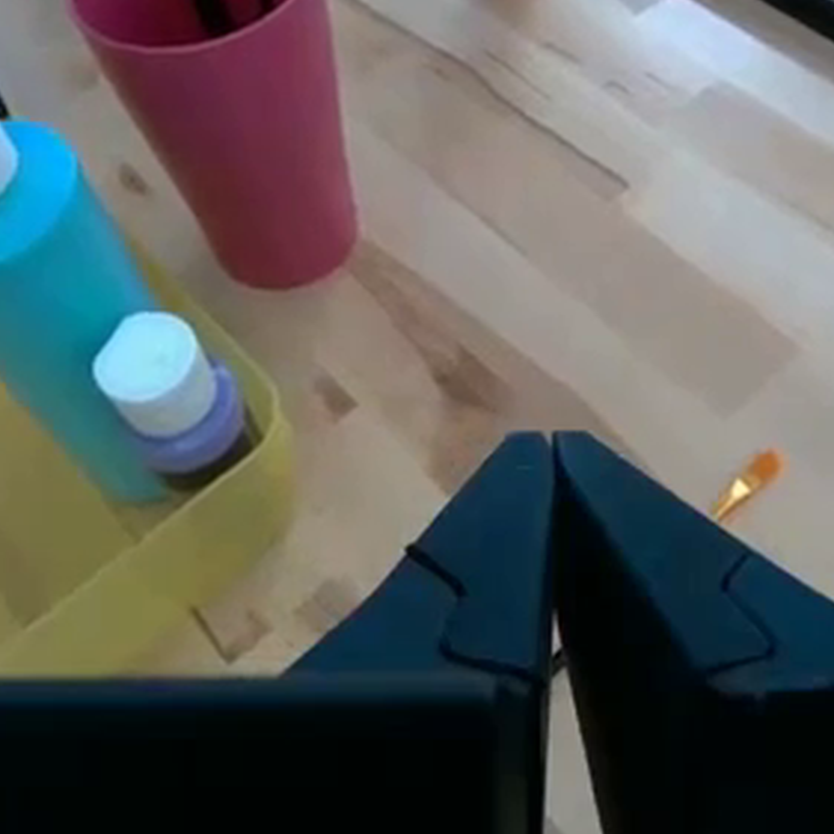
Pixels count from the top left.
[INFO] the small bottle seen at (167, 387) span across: 2.8 cm
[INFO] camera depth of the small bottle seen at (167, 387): 24.1 cm
